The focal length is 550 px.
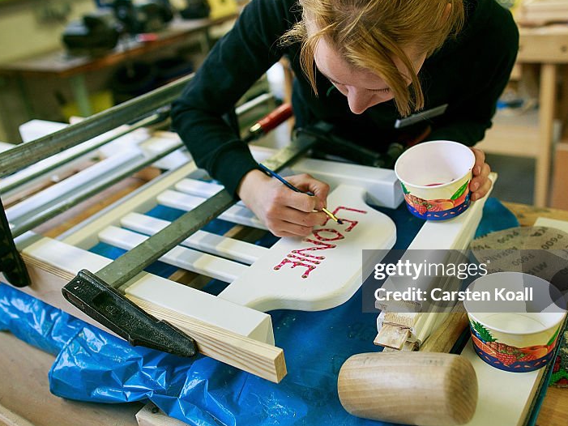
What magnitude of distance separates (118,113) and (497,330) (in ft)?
2.60

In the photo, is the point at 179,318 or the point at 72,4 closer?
the point at 179,318

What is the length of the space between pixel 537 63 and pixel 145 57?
91.9 inches

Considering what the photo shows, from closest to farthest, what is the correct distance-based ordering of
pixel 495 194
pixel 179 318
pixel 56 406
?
1. pixel 179 318
2. pixel 56 406
3. pixel 495 194

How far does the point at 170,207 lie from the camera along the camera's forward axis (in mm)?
1096

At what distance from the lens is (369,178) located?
100cm

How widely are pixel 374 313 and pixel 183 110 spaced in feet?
1.80

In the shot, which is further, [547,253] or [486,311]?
[547,253]

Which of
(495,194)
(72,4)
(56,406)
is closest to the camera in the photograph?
(56,406)

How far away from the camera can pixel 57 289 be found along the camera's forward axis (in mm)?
856

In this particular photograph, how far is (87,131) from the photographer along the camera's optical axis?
1009 millimetres

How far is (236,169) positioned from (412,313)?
1.36 ft

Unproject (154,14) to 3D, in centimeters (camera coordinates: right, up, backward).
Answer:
(-71, 108, -294)

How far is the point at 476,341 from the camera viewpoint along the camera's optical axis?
69 cm

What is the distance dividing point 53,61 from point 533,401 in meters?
2.66

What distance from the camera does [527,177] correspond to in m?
2.71

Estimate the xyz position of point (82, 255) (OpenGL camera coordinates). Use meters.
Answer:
(-0.32, -0.07, -0.87)

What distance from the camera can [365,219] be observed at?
90 centimetres

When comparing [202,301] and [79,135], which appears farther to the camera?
[79,135]

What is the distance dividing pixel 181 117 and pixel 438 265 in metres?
0.57

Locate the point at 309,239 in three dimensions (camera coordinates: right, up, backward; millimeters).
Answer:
(39, -41, -864)

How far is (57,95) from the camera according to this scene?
312cm

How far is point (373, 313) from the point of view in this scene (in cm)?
81
